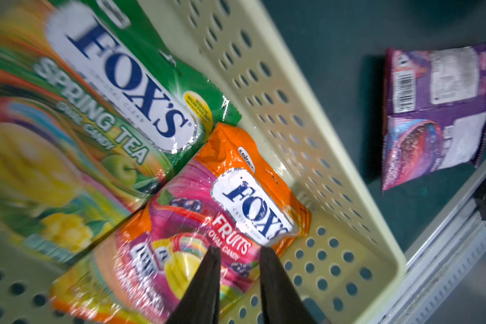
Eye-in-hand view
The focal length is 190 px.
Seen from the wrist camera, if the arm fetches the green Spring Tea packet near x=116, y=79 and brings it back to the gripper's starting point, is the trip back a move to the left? no
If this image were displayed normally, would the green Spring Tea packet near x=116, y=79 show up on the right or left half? left
